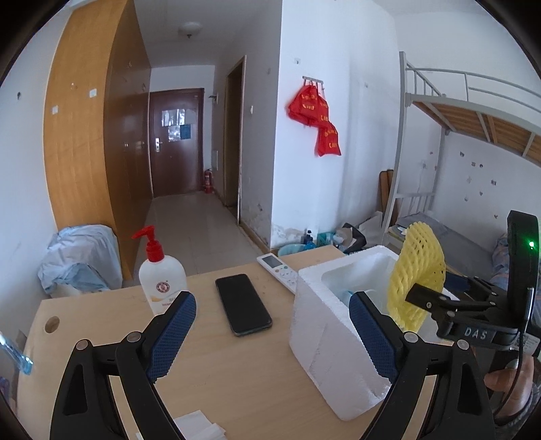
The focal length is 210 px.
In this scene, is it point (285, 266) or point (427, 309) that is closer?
point (427, 309)

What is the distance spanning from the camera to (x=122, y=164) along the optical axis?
4.831ft

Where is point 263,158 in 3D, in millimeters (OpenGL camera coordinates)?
(-73, 649, -1679)

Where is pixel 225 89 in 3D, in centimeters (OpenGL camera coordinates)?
(-64.0, 202.1, -231.4)

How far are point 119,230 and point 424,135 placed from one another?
307.1 centimetres

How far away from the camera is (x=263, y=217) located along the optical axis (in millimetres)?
1876

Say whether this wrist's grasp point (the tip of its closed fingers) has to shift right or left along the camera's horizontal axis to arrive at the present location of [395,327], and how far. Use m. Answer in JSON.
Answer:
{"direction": "right", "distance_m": 0.054}

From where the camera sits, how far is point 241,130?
2029mm

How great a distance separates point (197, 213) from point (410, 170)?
2.85 meters

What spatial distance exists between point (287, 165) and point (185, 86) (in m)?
3.01

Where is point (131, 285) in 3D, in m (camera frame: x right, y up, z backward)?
(-1.160, -0.412, -1.404)

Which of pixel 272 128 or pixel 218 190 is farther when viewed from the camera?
pixel 218 190

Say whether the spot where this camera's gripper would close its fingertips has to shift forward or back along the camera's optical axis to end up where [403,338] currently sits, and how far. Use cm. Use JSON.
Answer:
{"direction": "back", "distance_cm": 6.6}

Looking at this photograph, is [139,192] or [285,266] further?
[139,192]

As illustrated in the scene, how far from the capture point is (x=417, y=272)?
15.1 cm

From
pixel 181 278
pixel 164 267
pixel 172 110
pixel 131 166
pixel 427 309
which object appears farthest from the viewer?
pixel 172 110

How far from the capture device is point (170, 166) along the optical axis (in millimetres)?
3390

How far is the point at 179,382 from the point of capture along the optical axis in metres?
0.24

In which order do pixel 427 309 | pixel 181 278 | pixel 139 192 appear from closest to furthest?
pixel 427 309 → pixel 181 278 → pixel 139 192

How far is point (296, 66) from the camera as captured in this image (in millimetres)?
1202

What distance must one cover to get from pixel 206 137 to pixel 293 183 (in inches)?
105.65

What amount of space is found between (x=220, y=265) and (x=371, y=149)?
1906 mm

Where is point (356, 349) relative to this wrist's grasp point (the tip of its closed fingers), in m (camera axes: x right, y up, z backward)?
(0.080, -0.071, -0.031)

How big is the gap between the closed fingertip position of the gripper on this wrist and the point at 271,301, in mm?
309

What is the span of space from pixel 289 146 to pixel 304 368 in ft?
4.99

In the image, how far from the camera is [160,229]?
234.8 cm

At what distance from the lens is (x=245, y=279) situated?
463mm
